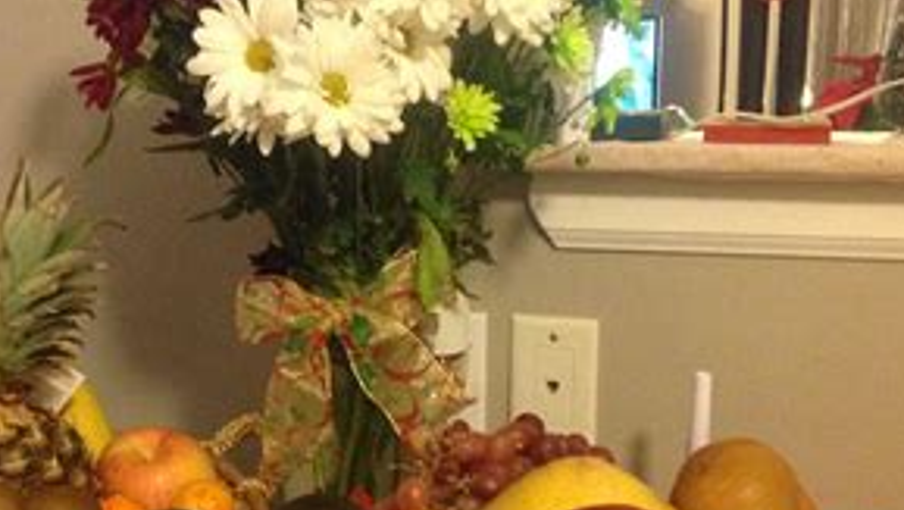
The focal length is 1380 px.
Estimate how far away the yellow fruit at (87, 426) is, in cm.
115.4
